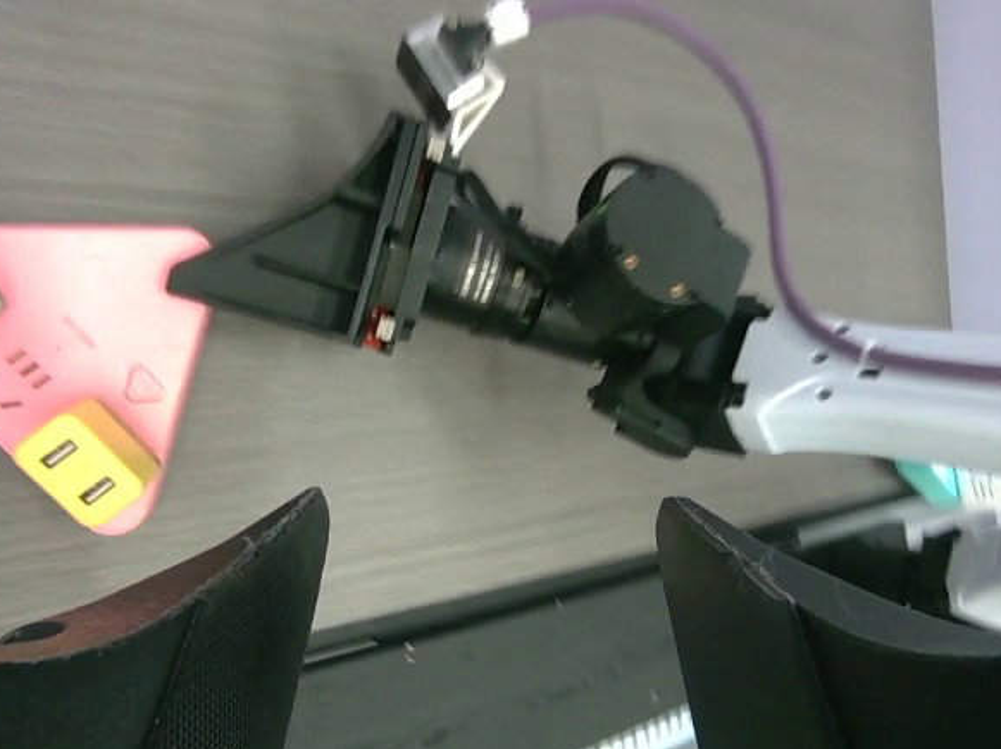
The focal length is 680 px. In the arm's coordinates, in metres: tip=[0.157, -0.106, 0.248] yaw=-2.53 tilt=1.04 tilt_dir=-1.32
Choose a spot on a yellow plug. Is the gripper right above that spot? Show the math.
Yellow plug: at (85, 457)
Where the gripper would land: (264, 477)
Offset right in the image ≈ -0.079 m
Offset up in the image ≈ 0.010 m
Image right, in the arm's axes = (cos(yaw), sin(yaw)) = (cos(-2.53), sin(-2.53)) = (-0.819, -0.574)
Image up, in the arm's axes = (-sin(yaw), cos(yaw)) = (0.574, -0.819)
Move = offset right × image right + offset up × image up = -0.079 × (-0.819, -0.574) + 0.010 × (0.574, -0.819) = (0.070, 0.037) m
Target = tip + move = (0.157, -0.106) + (0.070, 0.037) = (0.227, -0.069) m
Distance to move = √(0.070² + 0.037²) = 0.079 m
Lined up (within 0.02 m)? 0.079 ≥ 0.02, so no
